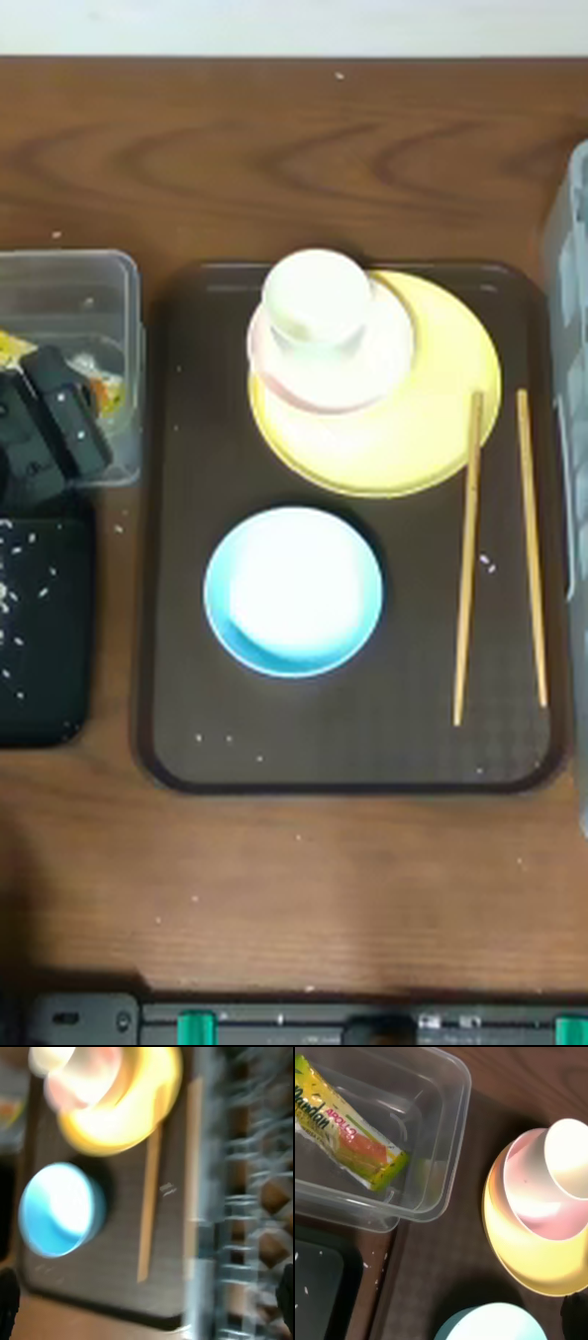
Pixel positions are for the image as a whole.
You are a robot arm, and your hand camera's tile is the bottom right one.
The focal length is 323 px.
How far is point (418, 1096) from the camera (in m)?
0.31
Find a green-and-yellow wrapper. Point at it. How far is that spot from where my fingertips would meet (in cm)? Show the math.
Where the fingertips would meet: pixel (421, 1311), depth: about 9.5 cm
Green-and-yellow wrapper: pixel (335, 1123), depth: about 28.3 cm
Forward = object depth - fingertip depth = 28.3 - 9.5 = 18.8 cm
Right of the fingertips: about -7.8 cm
Down from the fingertips: about -9.9 cm
Straight-line distance = sqrt(forward^2 + right^2 + down^2) = sqrt(18.8^2 + (-7.8)^2 + (-9.9)^2) = 22.6 cm
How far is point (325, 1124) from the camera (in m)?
0.28
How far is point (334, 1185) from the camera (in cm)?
29.4
